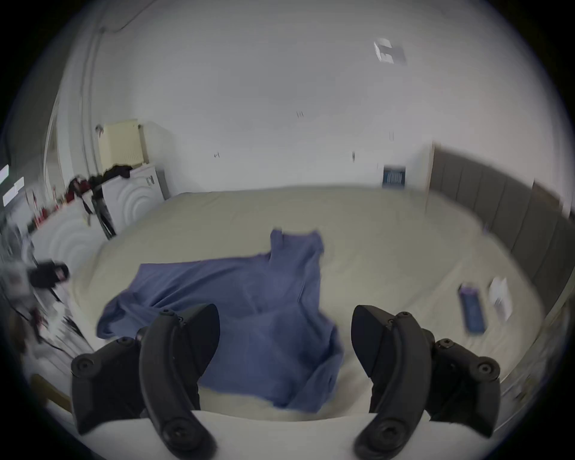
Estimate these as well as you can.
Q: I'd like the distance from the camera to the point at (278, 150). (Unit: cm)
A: Roughly 106.1 cm
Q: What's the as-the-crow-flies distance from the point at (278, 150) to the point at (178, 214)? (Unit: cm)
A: Roughly 74.8 cm
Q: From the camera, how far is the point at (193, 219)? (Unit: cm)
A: Roughly 75.7 cm
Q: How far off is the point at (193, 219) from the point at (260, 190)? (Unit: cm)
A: Roughly 46.7 cm
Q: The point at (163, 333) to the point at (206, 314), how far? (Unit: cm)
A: Roughly 3.9 cm
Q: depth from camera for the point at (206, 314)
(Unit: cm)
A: Roughly 9.0 cm
